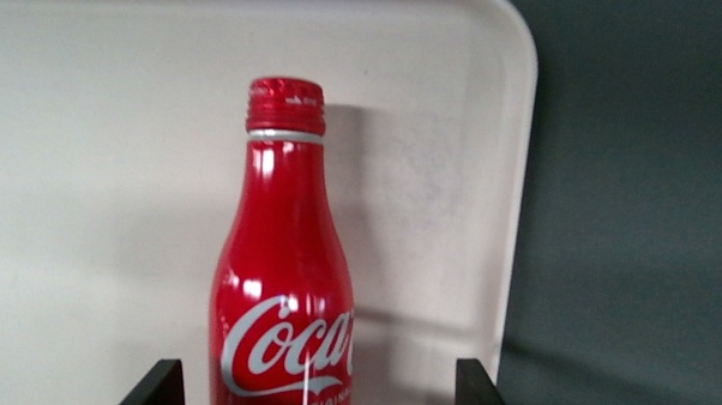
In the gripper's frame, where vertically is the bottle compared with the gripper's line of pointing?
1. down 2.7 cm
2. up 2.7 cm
2.
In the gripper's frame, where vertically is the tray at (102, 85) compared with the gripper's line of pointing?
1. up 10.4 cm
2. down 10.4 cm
1.
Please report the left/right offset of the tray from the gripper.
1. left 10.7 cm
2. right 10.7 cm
1.
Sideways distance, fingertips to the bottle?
left 0.9 cm
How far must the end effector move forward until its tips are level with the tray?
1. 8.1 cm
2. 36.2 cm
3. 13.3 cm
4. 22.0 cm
1.
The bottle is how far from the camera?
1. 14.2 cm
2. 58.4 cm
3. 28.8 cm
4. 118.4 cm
1.
